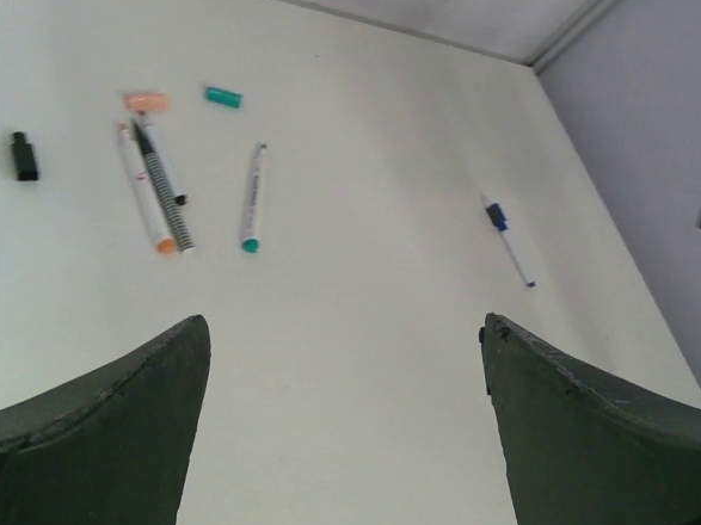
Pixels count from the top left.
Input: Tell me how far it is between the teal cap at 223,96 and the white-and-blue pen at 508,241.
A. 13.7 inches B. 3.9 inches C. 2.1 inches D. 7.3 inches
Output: A
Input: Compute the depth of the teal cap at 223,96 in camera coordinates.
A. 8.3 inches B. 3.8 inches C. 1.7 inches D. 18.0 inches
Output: D
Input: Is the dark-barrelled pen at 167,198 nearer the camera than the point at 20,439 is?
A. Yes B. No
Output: B
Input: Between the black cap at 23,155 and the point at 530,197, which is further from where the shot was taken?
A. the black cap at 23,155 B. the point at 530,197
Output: B
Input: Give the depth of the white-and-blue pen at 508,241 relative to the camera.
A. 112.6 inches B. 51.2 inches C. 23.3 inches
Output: C
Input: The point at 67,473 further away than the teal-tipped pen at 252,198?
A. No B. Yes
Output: A
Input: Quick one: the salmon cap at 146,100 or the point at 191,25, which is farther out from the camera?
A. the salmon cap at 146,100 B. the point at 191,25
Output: B
